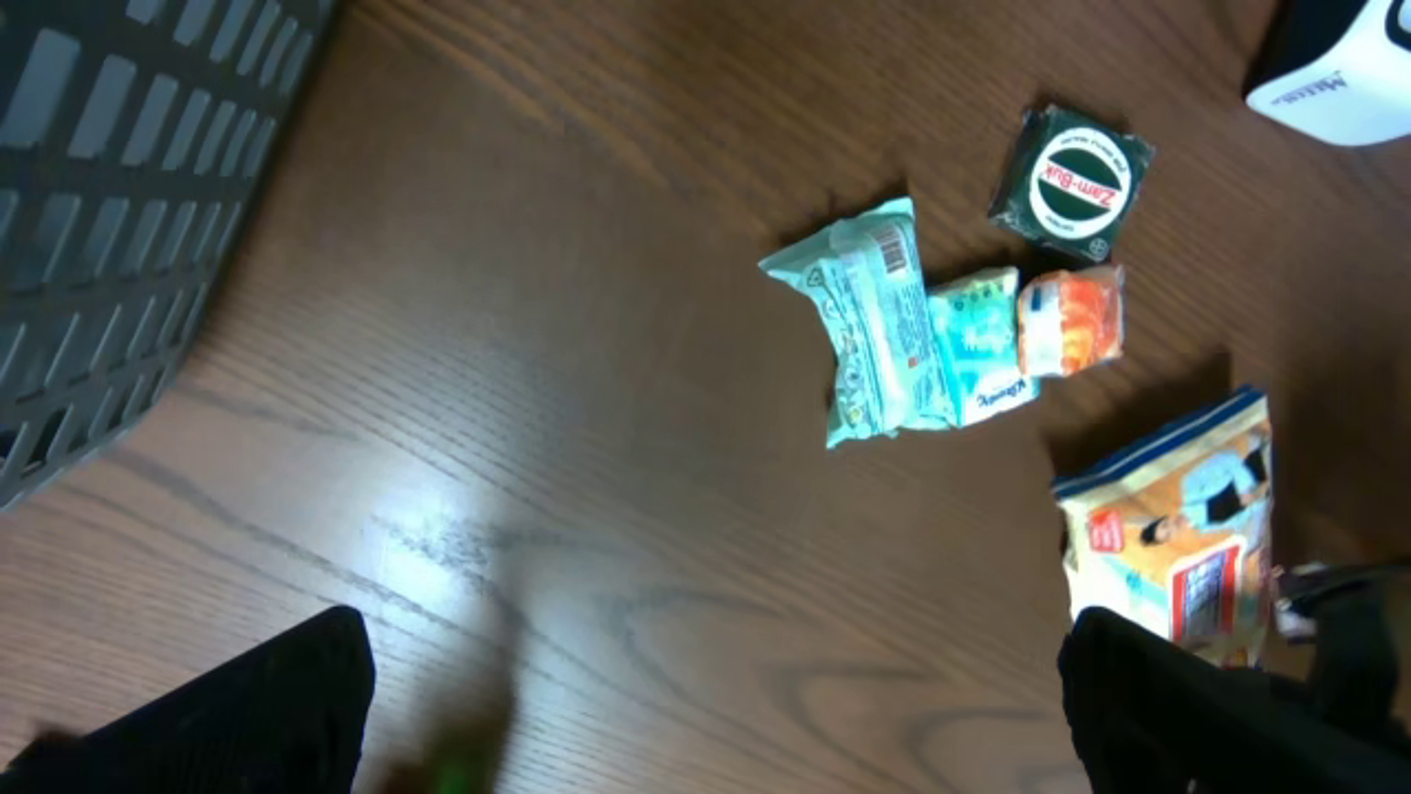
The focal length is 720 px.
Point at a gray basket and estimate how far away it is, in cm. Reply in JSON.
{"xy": [148, 84], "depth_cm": 20.0}
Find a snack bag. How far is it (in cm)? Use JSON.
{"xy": [1169, 508], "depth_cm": 40.0}
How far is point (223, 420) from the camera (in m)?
0.343
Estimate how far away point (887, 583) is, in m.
0.425
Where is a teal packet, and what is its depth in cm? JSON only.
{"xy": [854, 265], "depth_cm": 34.8}
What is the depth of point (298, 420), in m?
0.349
